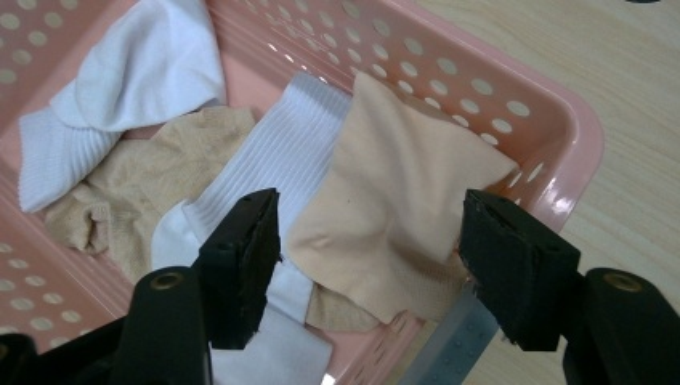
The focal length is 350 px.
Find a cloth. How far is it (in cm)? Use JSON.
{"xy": [401, 209], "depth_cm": 13.2}
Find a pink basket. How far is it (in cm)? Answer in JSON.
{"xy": [560, 121], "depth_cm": 11.2}
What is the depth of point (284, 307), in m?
0.180
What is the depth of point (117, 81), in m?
0.198
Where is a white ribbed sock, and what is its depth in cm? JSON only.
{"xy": [265, 169], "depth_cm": 18.4}
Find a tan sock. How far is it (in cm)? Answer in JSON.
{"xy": [153, 193], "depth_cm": 18.5}
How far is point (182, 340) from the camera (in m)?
0.054
